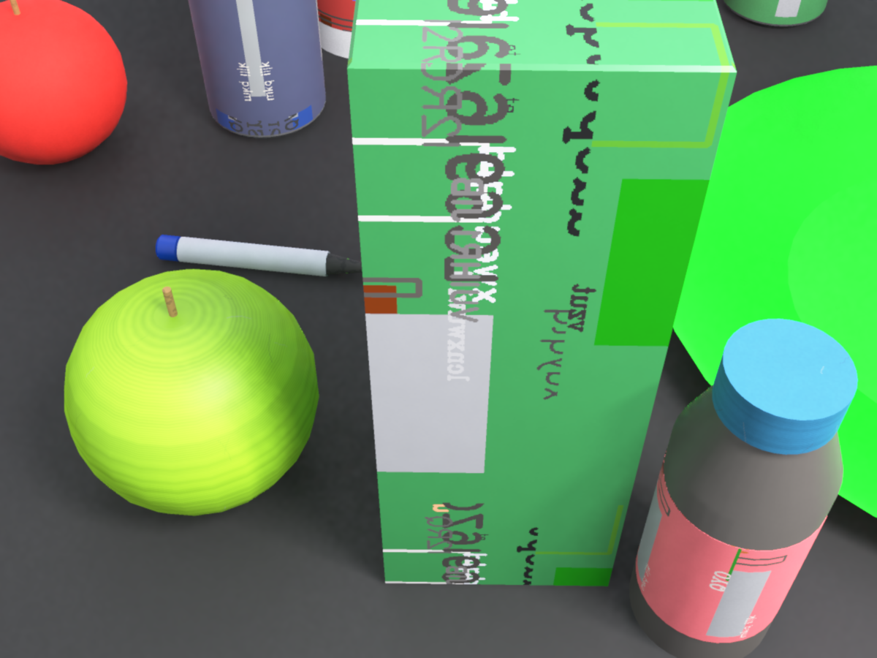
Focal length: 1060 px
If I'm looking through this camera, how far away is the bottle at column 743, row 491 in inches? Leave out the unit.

9.8

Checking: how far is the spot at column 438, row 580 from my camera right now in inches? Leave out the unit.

12.8

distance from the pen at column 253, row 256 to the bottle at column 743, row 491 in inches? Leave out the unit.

8.9

